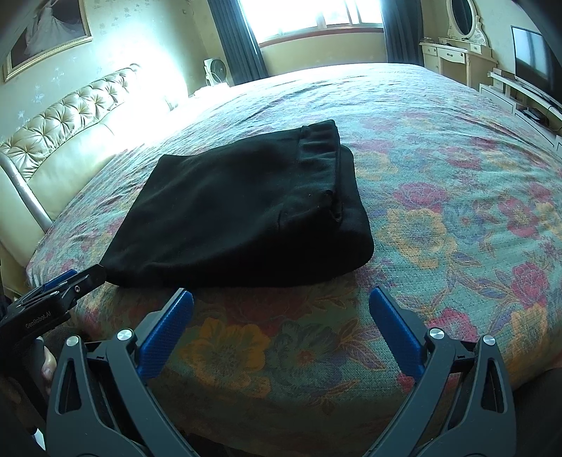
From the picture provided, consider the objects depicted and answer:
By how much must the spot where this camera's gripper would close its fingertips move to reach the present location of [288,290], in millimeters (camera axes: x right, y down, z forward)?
(3, 17, 47)

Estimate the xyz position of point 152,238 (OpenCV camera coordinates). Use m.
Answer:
(-0.151, 0.013, 0.215)

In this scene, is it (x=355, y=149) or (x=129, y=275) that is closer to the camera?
(x=129, y=275)

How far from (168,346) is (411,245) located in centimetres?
19.8

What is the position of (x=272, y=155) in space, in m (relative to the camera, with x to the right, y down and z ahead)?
(-0.013, -0.080, 0.233)

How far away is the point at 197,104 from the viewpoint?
44.99 inches

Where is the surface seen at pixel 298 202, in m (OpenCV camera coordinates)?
(0.011, -0.019, 0.164)

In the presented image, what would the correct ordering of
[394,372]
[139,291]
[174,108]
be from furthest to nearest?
1. [174,108]
2. [139,291]
3. [394,372]

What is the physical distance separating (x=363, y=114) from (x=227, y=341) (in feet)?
1.491

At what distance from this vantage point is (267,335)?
15.3cm

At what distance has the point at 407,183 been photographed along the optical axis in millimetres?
225

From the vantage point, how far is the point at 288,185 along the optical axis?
196mm

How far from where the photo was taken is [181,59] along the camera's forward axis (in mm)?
1739

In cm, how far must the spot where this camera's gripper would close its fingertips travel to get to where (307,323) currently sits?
4.7

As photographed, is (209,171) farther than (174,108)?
No

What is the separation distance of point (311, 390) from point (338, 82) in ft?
2.875

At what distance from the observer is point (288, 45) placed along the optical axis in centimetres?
217.8

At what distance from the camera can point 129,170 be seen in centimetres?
57.2

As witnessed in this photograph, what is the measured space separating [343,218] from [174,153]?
535mm

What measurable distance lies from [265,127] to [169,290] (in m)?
0.387

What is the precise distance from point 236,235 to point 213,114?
0.755 meters

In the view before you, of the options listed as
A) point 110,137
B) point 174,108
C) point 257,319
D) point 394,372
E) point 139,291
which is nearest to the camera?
point 394,372

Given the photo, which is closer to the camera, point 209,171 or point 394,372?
point 394,372

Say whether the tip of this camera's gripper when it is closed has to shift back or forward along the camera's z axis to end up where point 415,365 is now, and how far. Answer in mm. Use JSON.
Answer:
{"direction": "back", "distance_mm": 74}

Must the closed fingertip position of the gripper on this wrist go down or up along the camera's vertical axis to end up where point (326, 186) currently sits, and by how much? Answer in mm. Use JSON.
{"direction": "up", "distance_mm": 68}

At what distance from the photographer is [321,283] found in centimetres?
17.3

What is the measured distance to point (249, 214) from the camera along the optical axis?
0.190 meters
